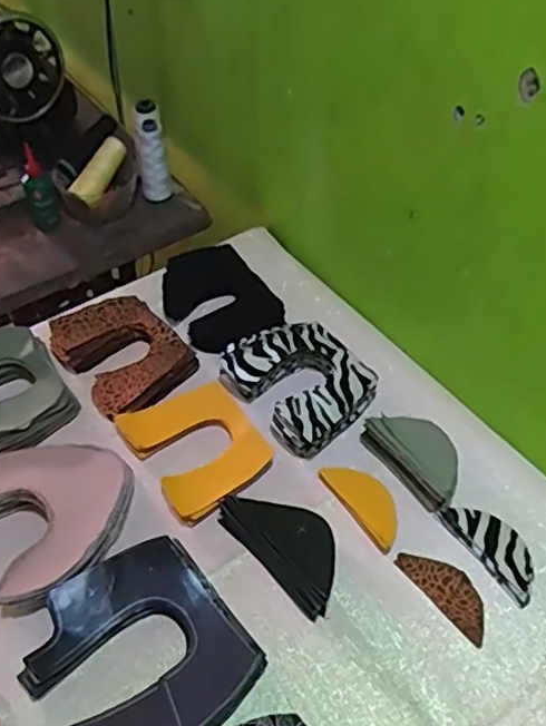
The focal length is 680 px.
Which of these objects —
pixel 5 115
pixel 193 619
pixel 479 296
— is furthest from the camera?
pixel 5 115

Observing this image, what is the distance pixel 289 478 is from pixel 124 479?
0.592 ft

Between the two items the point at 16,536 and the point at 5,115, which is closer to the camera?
the point at 16,536

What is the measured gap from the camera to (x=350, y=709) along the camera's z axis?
562 mm

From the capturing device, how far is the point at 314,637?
23.94 inches

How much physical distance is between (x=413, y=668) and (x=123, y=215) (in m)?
0.787

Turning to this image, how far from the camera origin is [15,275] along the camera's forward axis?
3.249 feet

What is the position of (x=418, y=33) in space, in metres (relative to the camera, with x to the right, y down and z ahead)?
(0.130, -0.295, 0.690)

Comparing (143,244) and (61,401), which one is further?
(143,244)

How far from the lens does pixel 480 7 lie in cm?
62.0

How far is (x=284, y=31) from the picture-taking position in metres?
0.871

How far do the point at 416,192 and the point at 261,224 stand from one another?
343 millimetres

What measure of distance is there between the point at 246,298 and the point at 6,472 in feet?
1.246

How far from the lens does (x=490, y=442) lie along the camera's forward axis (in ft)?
2.570

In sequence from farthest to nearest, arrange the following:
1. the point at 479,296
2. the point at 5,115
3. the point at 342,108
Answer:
1. the point at 5,115
2. the point at 342,108
3. the point at 479,296

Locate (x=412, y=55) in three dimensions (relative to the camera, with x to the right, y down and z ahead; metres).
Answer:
(0.129, -0.284, 0.706)

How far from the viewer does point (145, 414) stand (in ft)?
2.548

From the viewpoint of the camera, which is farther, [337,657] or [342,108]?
[342,108]

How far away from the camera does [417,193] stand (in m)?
0.762

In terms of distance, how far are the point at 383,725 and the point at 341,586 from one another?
0.437ft

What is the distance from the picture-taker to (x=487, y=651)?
60.4cm

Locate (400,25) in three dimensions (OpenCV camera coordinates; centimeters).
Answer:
(11.7, -31.1, 70.7)

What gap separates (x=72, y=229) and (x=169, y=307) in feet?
0.783
